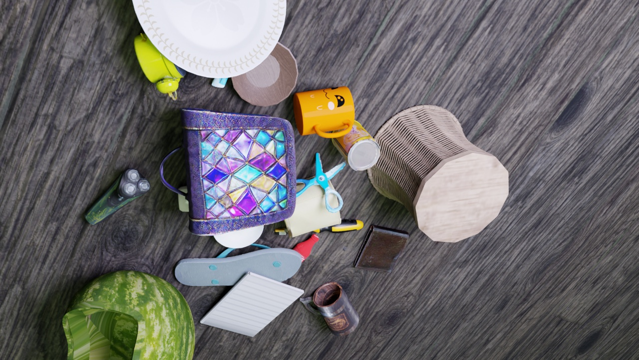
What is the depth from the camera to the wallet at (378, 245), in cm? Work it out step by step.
Opposite edges: (390, 228), (371, 270)
Actual size across the view ~ 10.8 cm
Size in the image = sqrt((390 - 371)**2 + (270 - 228)**2) = 46 px
Focal length ~ 460 px
Distance = focal length * actual size / size in the image = 460 * 10.8 / 46 = 108.0 cm
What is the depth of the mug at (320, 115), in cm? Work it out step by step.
Opposite edges: (293, 111), (354, 111)
Actual size across the view ~ 11.1 cm
Size in the image = 354 - 293 = 61 px
Distance = focal length * actual size / size in the image = 460 * 11.1 / 61 = 83.7 cm
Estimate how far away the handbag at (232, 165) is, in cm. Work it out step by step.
Opposite edges: (210, 110), (210, 235)
Actual size across the view ~ 21.6 cm
Size in the image = 235 - 110 = 125 px
Distance = focal length * actual size / size in the image = 460 * 21.6 / 125 = 79.5 cm
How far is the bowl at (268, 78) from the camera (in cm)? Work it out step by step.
Opposite edges: (242, 99), (295, 59)
Actual size across the view ~ 11.6 cm
Size in the image = sqrt((295 - 242)**2 + (99 - 59)**2) = 66 px
Distance = focal length * actual size / size in the image = 460 * 11.6 / 66 = 80.8 cm
